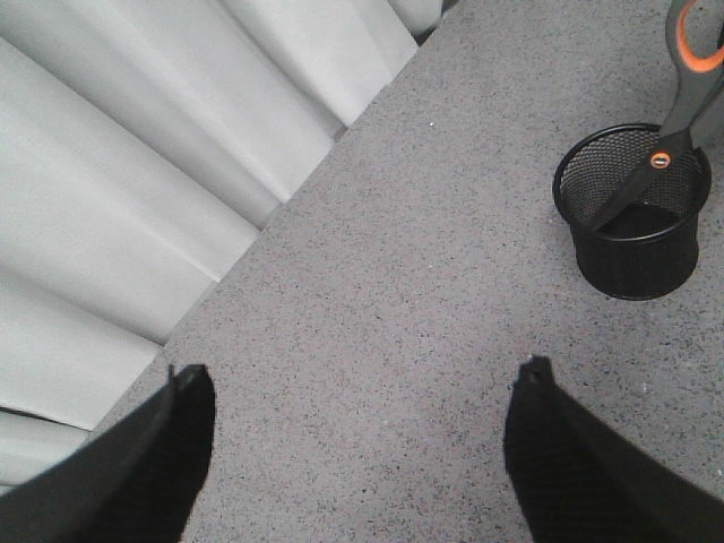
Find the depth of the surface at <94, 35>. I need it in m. Its depth is about 0.417 meters.
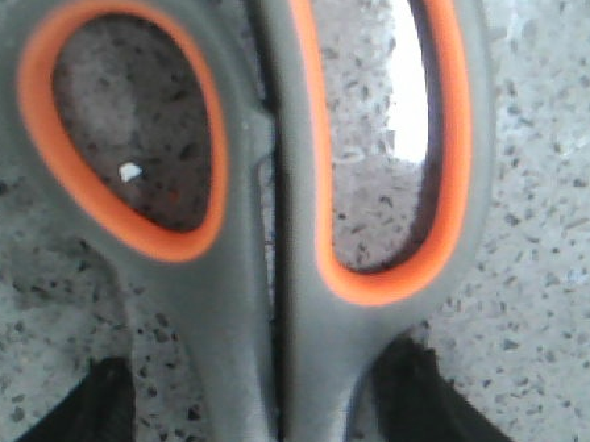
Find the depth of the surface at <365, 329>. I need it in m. Its depth is about 0.111 meters.
